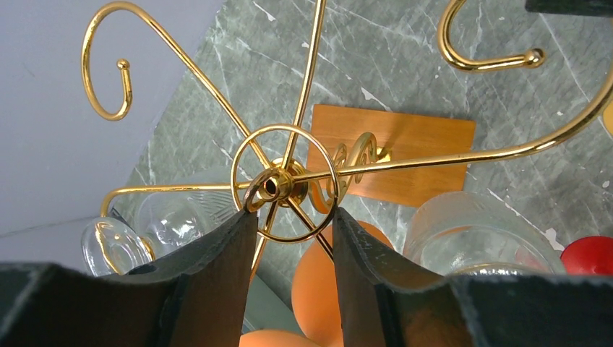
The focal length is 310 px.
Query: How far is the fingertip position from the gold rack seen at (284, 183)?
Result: 1.7 cm
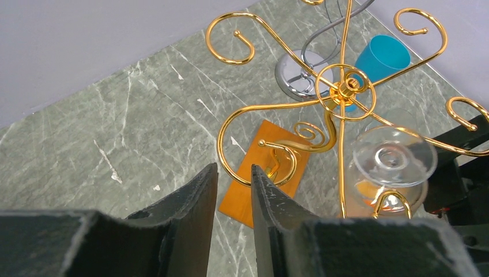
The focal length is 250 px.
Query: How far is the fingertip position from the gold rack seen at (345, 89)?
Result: 11.9 cm
